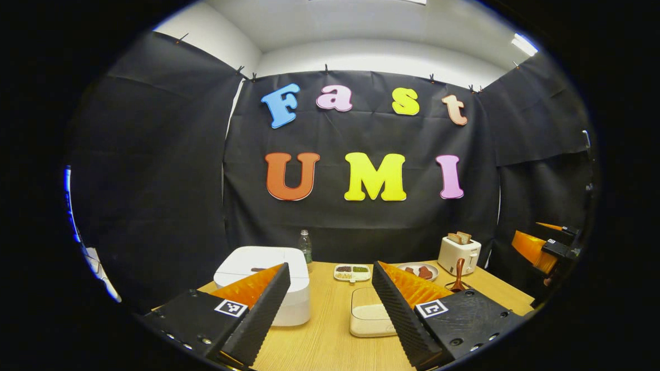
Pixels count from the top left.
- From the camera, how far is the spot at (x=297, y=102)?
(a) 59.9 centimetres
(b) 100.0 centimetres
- (b)
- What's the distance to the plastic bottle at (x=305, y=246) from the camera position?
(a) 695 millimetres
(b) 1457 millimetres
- (a)
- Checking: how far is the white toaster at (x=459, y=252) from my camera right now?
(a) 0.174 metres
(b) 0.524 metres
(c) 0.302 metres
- (b)
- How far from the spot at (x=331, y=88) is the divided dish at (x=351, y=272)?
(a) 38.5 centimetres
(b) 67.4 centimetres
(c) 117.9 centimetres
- (c)
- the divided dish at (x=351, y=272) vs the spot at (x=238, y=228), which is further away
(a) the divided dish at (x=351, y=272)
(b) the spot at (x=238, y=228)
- (b)
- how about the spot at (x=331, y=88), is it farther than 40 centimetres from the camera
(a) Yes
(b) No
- (a)
